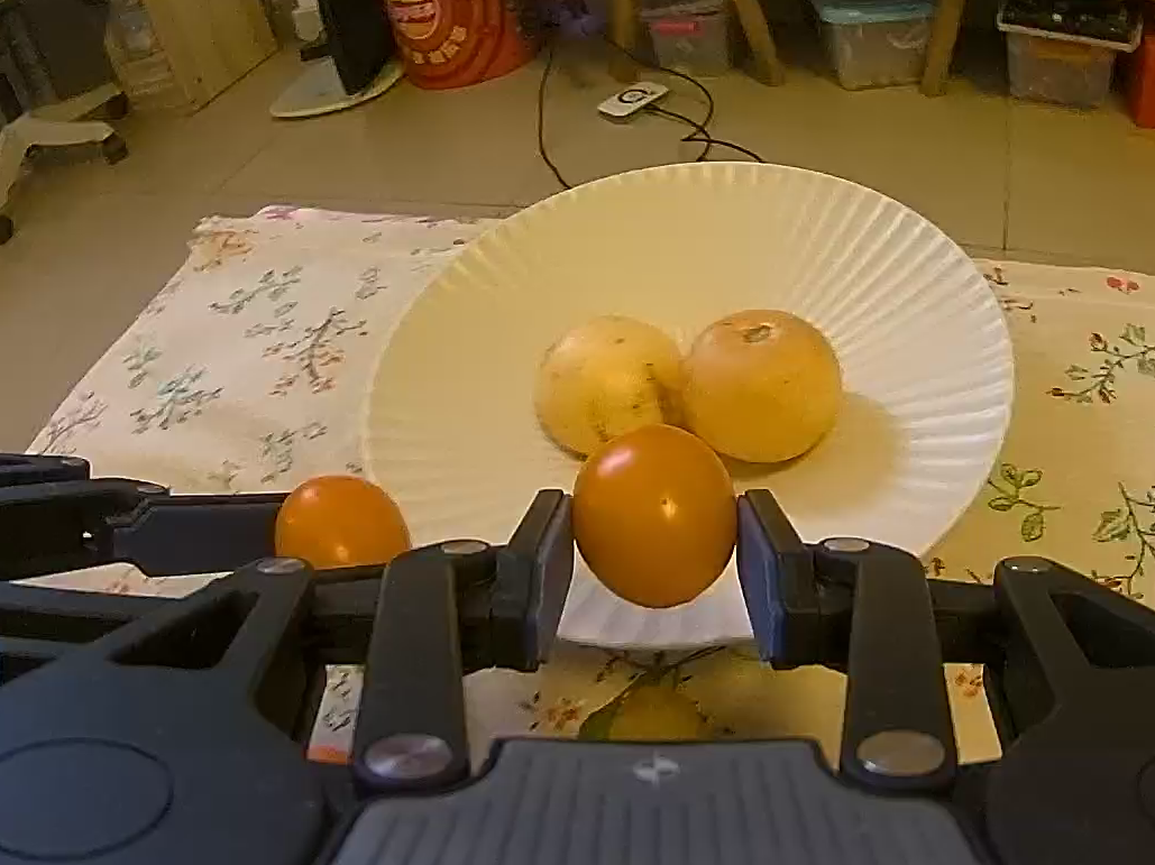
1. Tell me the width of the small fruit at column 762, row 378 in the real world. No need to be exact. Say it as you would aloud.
five centimetres
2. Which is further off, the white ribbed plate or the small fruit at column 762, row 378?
the white ribbed plate
